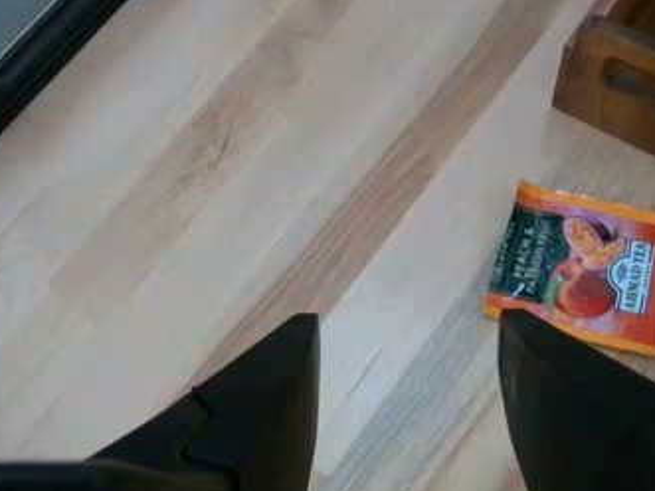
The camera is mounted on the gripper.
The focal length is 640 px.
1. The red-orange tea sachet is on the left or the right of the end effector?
right
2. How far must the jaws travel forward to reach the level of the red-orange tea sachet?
approximately 159 mm
